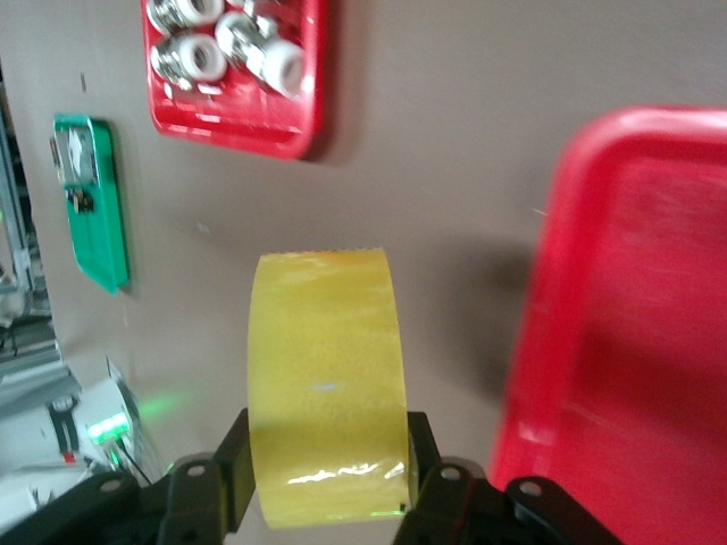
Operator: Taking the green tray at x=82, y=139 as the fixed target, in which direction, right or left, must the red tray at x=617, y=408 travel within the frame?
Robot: left
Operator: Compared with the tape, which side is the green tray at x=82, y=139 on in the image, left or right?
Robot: left
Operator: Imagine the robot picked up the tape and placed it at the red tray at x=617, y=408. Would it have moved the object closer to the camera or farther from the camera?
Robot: farther
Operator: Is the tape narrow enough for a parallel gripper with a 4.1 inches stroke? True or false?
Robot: True
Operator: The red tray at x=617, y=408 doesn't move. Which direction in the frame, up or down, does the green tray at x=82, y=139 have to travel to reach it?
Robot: down
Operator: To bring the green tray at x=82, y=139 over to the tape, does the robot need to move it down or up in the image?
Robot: down
